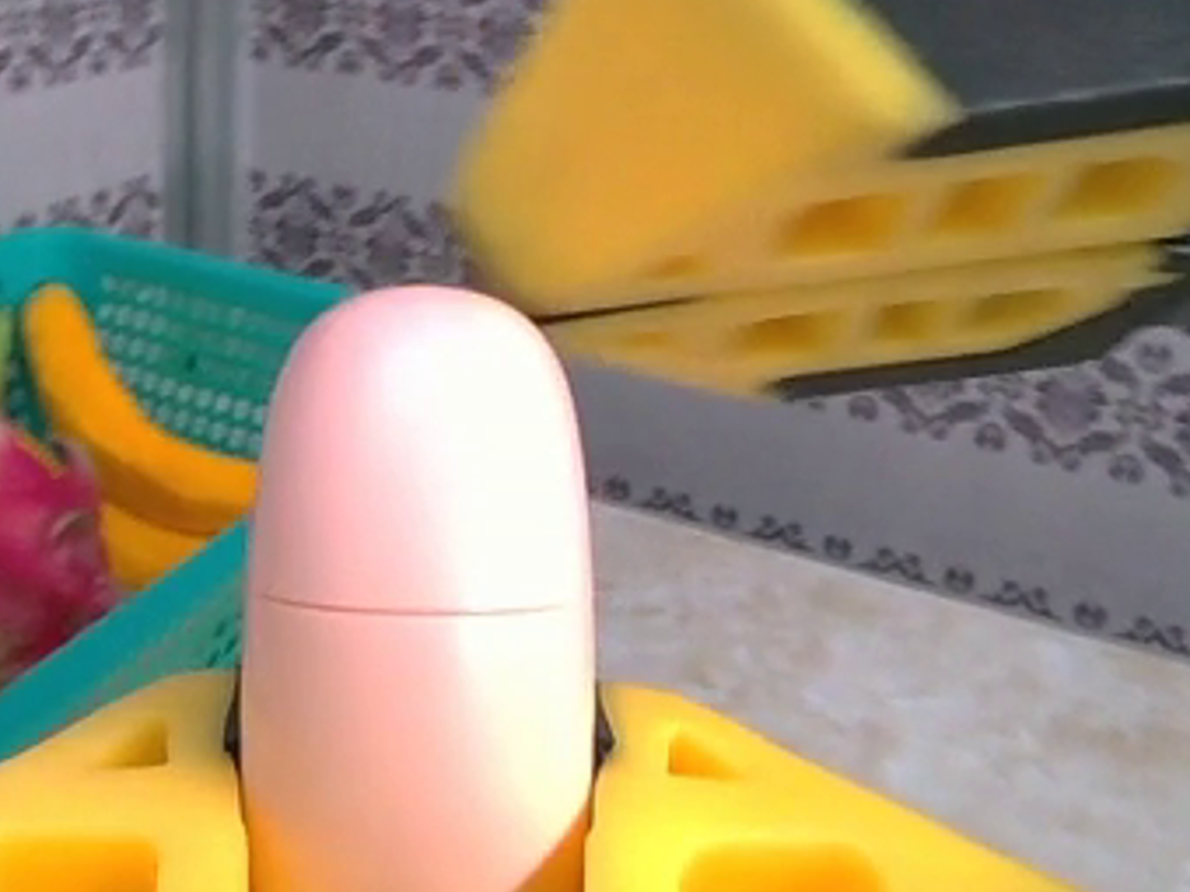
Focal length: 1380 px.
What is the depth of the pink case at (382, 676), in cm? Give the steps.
True size ≈ 1.9 cm
Endpoints: (243, 676), (596, 676)
Size in pixels = 596 - 243 = 353 px
Distance = focal length * true size / size in pixels = 1380 * 1.9 / 353 = 7.4 cm
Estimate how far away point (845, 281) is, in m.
0.122
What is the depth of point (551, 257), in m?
0.115
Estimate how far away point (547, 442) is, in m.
0.079
